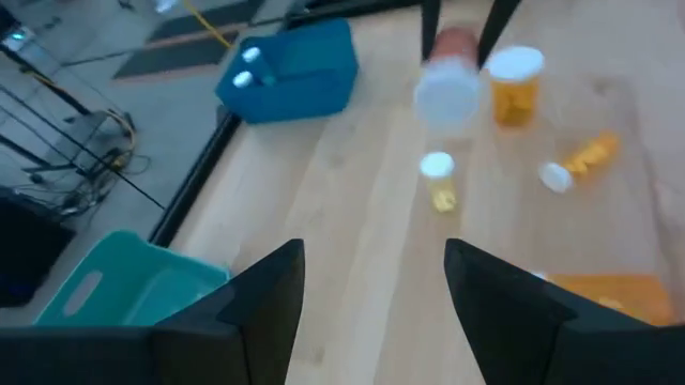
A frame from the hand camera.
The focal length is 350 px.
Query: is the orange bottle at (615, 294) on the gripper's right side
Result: yes
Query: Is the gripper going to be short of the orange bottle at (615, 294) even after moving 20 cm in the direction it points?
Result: no
